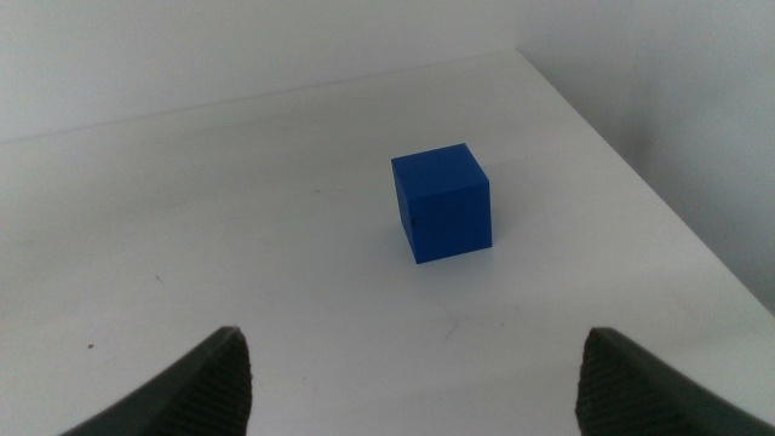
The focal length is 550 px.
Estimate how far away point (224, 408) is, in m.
0.10
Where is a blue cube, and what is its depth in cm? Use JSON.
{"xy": [442, 201], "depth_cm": 32.3}
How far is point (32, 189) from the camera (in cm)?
52.6
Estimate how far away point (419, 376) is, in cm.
27.8
